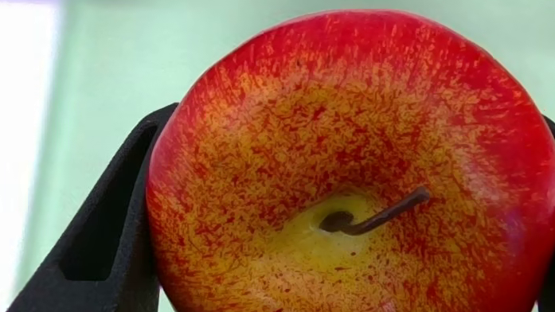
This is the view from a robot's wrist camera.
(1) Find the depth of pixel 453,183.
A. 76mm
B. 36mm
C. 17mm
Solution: A. 76mm
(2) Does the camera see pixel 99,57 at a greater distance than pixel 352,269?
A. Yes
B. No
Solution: A. Yes
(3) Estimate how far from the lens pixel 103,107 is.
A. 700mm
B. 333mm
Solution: B. 333mm
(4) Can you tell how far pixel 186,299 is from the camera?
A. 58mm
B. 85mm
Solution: B. 85mm
